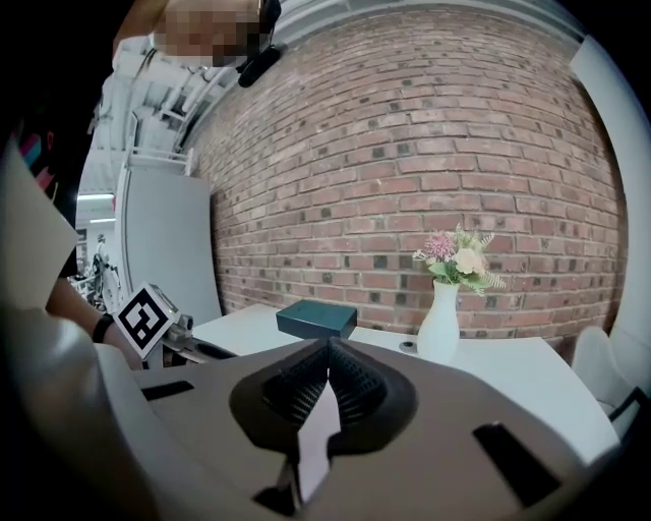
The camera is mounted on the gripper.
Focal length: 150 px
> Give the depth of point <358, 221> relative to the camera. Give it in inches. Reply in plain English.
Measured from the camera, point <358, 221> is 19.6 in away.
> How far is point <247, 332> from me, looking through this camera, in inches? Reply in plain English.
In this image, the depth of point <247, 332> is roughly 19.9 in.
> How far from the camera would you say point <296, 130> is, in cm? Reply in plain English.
The range from the camera to point <296, 130> is 55.8 cm.
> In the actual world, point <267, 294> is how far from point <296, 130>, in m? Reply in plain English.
From point <267, 294> to point <296, 130> it is 0.802 m.
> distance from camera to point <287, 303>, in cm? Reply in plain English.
Point <287, 303> is at a depth of 69.1 cm.
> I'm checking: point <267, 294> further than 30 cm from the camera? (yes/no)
yes
